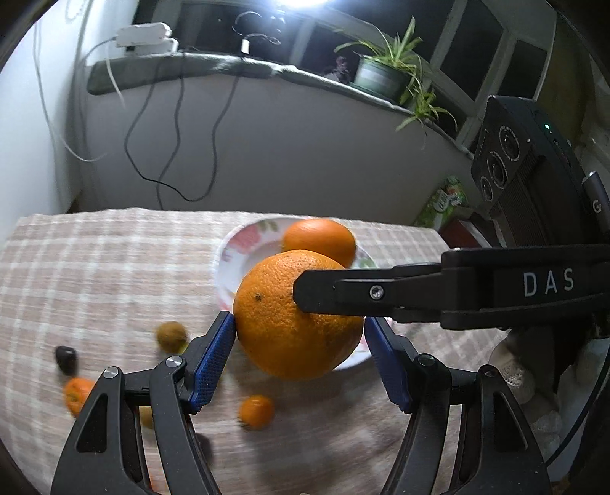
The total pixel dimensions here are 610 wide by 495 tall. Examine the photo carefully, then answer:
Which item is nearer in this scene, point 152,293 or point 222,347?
point 222,347

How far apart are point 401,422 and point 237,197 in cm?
59.8

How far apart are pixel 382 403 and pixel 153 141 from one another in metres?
0.589

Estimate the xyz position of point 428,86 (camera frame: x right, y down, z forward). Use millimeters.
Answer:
(868, -1138, 1121)

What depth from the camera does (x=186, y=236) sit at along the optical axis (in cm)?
24.9

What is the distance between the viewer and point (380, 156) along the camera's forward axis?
2.050 ft

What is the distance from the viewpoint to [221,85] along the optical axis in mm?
365

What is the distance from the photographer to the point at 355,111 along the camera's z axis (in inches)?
19.70

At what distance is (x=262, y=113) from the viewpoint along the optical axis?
1.472ft

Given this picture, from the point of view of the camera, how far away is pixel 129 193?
45.3 centimetres

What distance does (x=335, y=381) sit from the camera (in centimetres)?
18.5

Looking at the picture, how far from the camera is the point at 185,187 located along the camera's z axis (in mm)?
512

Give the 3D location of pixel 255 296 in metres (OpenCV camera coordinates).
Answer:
(-0.022, 0.021, 0.112)

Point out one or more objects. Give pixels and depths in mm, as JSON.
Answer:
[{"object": "checked worktop", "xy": [114, 267], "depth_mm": 187}]

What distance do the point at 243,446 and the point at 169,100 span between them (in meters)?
0.546

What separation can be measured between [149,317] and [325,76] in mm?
1194

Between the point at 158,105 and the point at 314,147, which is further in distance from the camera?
the point at 314,147

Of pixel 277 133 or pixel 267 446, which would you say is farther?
pixel 277 133
